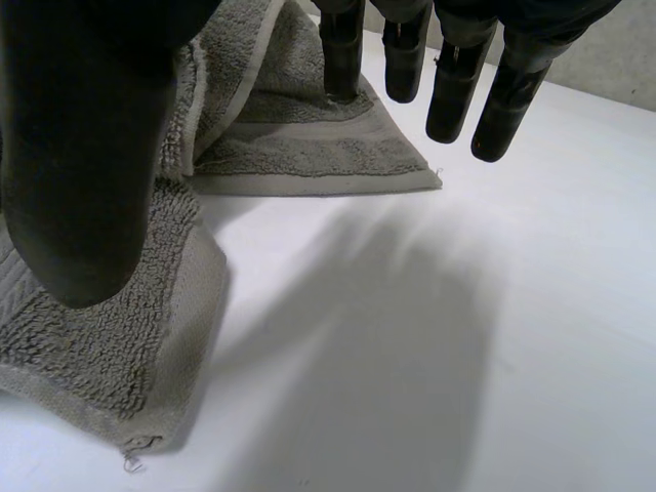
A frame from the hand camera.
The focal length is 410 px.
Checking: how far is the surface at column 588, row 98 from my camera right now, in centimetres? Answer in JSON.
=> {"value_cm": 56.2}
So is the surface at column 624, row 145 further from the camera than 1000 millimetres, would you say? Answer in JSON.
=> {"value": false}
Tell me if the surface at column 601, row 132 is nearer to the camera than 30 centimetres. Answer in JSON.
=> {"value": false}
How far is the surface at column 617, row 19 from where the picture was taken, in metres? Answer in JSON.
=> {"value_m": 0.543}
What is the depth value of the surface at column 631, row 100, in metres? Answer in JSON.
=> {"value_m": 0.577}
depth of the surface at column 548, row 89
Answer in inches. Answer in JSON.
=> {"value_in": 22.5}
